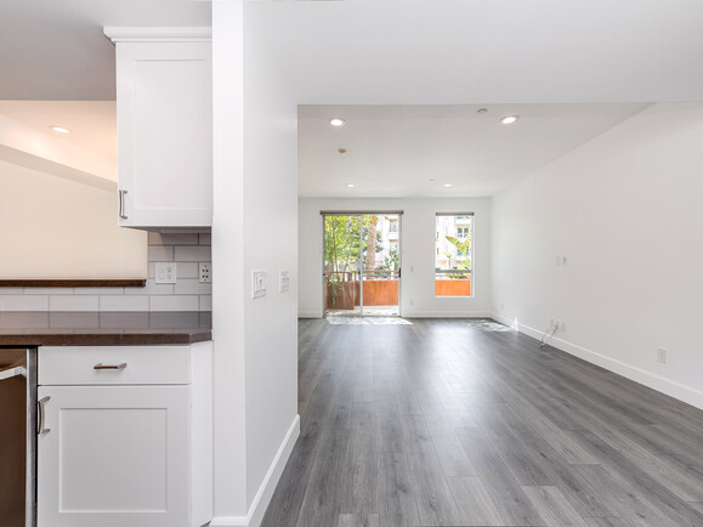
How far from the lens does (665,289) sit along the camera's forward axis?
2597mm

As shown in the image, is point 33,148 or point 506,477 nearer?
point 506,477

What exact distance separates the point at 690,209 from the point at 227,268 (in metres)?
3.50

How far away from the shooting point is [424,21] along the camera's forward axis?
1.41 meters

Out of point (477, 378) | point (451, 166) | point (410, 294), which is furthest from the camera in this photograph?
point (410, 294)

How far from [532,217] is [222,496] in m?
5.16

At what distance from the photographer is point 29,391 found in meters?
1.25

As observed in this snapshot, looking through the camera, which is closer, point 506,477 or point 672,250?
point 506,477

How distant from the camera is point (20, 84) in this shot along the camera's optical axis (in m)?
2.07

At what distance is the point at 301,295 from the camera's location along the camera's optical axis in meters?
6.73

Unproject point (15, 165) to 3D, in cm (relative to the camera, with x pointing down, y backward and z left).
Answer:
(-64, -214, 221)

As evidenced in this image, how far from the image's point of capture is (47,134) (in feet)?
8.85

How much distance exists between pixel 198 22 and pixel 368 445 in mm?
2481

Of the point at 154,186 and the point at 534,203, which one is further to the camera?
the point at 534,203

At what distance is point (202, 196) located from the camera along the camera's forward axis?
1508mm

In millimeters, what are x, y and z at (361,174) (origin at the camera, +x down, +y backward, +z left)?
(-1425, -4915, -170)

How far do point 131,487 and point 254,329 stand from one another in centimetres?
75

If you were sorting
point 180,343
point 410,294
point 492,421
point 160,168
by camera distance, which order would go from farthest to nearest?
point 410,294, point 492,421, point 160,168, point 180,343

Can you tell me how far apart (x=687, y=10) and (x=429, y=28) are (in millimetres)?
1149

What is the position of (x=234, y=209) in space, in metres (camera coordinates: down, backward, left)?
(-0.22, -1.29, 0.47)

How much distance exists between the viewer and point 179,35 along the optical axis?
59.2 inches

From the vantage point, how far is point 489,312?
656 centimetres

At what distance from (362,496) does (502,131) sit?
3483 millimetres
